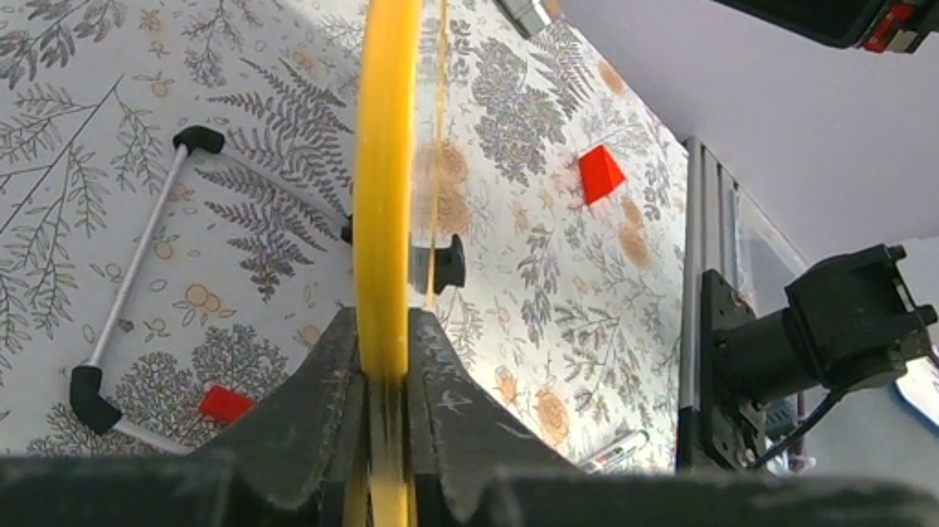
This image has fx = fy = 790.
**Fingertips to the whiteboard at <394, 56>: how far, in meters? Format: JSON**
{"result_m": 0.066}

